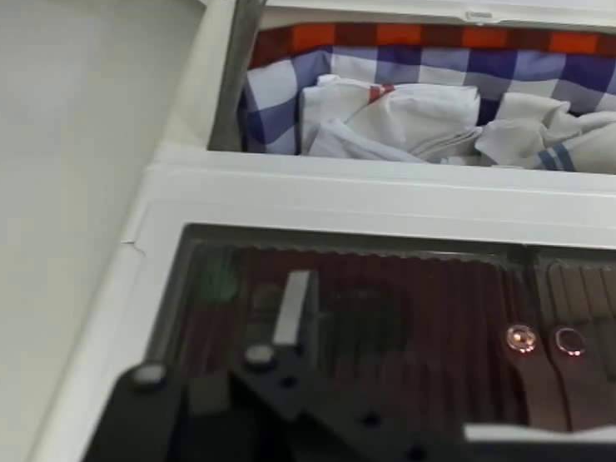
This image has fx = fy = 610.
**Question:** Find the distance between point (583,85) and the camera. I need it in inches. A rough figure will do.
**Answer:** About 22 in.

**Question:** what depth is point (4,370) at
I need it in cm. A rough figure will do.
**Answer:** Close to 65 cm.

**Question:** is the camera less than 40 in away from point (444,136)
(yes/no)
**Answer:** yes

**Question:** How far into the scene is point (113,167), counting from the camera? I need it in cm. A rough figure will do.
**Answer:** Its depth is about 83 cm.

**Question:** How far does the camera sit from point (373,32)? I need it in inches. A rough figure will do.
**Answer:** Maybe 22 in.

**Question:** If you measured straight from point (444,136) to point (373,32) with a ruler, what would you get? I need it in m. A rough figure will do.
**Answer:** Estimated: 0.12 m.

